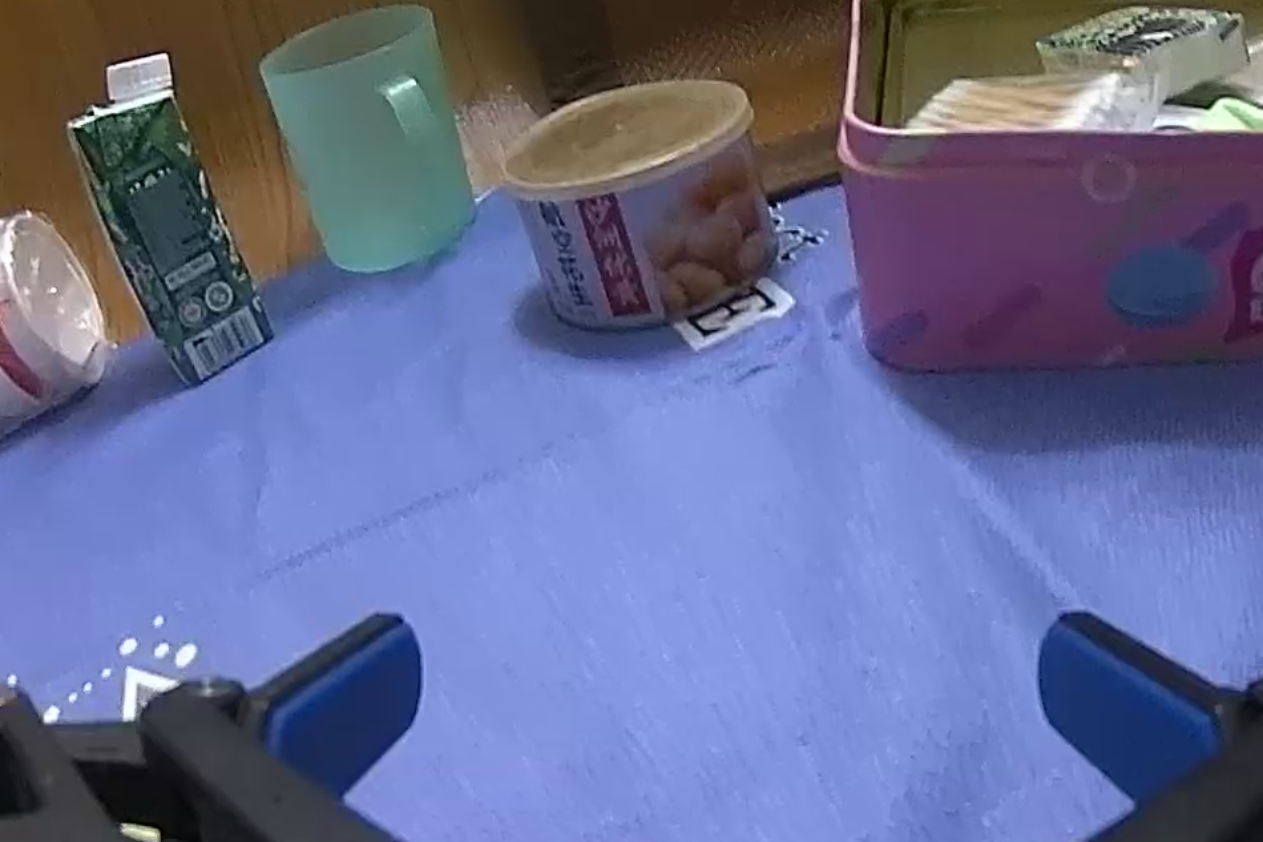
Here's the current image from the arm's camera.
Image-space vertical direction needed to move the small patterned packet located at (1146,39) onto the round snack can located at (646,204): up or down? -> down
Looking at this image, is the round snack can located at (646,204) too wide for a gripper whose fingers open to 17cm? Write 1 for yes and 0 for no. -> 0
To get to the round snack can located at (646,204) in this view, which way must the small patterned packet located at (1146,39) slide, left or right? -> left
